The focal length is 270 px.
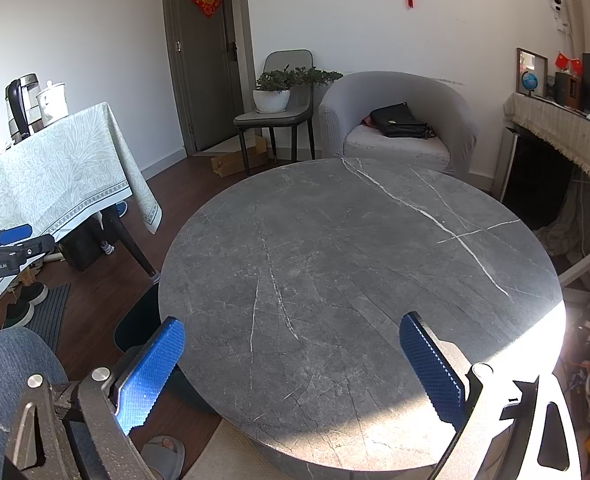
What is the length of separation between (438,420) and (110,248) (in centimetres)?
150.6

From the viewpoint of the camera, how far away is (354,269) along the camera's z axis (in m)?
0.254

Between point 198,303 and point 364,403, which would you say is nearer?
point 364,403

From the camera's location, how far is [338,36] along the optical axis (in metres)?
1.309

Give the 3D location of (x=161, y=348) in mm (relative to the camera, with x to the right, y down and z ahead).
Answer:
(-51, 41, 87)

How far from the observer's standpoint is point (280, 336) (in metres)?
0.200

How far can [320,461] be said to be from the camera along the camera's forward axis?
0.119m

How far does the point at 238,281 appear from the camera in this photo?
252 millimetres

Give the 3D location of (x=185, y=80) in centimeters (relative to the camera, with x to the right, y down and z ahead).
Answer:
(-101.0, -147.3, 201.5)

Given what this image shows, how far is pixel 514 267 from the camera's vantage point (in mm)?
228

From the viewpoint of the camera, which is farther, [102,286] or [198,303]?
[102,286]

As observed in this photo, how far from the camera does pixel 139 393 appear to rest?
68 mm

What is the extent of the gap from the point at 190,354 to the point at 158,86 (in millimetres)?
2443

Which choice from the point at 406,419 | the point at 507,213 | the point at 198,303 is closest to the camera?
the point at 406,419

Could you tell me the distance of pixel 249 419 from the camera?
5.69 inches

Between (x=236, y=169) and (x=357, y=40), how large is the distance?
1.221m

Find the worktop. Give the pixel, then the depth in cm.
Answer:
(357, 272), 25.1 cm

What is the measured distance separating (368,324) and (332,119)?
3.381 ft
